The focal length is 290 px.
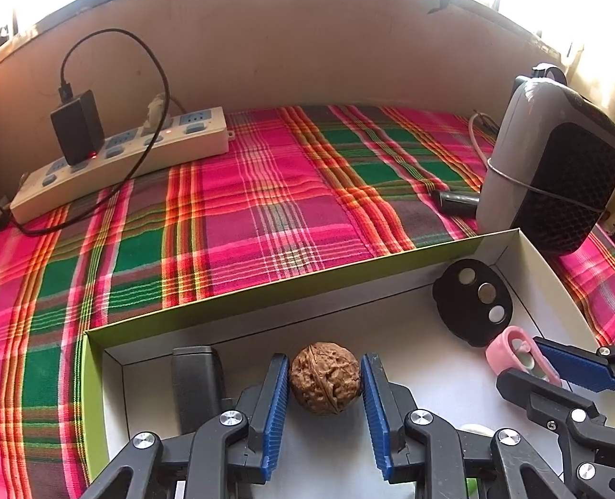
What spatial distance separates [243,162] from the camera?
0.25 metres

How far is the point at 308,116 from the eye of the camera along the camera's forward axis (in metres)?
0.33

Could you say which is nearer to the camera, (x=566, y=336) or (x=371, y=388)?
(x=371, y=388)

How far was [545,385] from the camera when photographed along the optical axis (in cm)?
8.5

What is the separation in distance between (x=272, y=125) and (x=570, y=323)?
32.5 cm

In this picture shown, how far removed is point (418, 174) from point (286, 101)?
0.21m

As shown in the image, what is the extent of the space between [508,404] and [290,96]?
15.47 inches

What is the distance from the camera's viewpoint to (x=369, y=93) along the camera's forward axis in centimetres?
37.4

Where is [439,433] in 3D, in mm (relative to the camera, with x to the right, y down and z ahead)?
(36, 49, 62)

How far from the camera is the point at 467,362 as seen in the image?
12.6 cm

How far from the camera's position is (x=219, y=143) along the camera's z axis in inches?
9.85

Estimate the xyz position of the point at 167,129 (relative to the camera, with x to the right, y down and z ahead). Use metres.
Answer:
(-0.138, -0.123, 0.252)

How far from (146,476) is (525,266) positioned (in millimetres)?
208

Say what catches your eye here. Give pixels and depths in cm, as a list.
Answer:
- power strip [125, 158]: 22.1 cm
- brown walnut [325, 379]: 10.0 cm
- black block [196, 387]: 9.1 cm

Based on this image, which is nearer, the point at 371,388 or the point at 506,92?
the point at 371,388

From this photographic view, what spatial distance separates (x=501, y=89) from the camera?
0.39m

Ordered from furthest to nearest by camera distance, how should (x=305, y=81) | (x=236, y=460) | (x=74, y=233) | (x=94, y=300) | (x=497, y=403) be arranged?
(x=305, y=81), (x=74, y=233), (x=94, y=300), (x=497, y=403), (x=236, y=460)

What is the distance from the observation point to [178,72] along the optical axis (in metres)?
0.28
